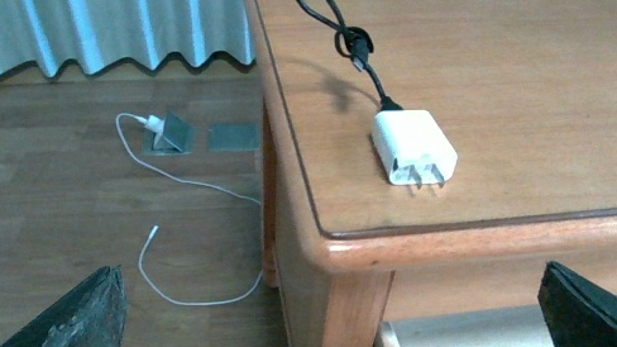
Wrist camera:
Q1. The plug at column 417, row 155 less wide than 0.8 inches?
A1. No.

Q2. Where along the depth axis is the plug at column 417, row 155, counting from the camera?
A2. Around 11.5 inches.

